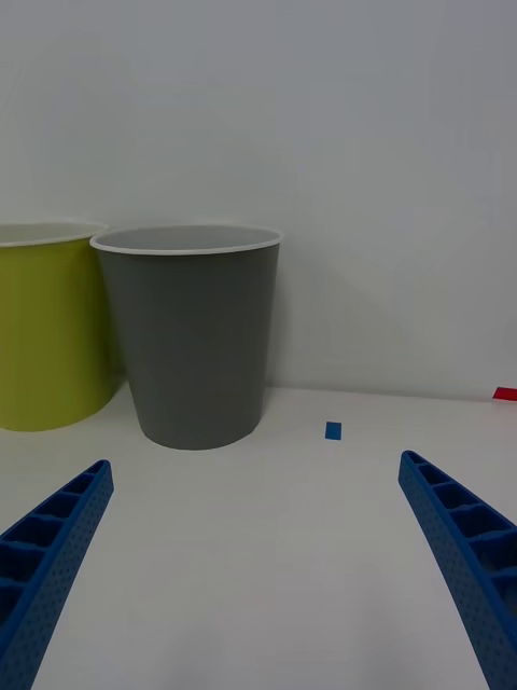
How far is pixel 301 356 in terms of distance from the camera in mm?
600

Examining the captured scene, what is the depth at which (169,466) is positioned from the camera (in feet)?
1.535

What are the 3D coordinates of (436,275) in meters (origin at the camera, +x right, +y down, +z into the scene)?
(0.218, -0.087, 0.505)

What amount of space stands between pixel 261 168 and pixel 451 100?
216 mm

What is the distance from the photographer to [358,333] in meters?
0.565

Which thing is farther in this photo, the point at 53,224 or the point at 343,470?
the point at 53,224

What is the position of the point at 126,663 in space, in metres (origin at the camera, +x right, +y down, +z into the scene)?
(-0.088, 0.217, 0.288)

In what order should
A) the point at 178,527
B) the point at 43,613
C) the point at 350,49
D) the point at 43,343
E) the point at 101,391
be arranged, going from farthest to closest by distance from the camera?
the point at 101,391 > the point at 43,343 > the point at 350,49 > the point at 178,527 > the point at 43,613

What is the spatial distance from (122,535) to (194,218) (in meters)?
0.391

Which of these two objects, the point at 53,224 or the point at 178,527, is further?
the point at 53,224

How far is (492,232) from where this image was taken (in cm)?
46.8

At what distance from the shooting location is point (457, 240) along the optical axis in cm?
48.3

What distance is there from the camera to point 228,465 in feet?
1.516

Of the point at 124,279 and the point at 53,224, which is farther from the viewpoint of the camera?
the point at 53,224

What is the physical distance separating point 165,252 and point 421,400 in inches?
15.20

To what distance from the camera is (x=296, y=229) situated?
533mm

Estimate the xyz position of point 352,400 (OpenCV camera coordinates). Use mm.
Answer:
(134, 71, 575)

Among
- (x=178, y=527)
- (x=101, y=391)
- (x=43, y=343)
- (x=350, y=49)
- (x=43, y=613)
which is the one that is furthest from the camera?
(x=101, y=391)

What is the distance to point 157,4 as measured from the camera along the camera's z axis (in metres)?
0.481

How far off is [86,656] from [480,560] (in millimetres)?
310

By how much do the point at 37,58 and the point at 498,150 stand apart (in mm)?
570

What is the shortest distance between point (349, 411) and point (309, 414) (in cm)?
5.2

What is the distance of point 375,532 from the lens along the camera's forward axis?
35.9 centimetres
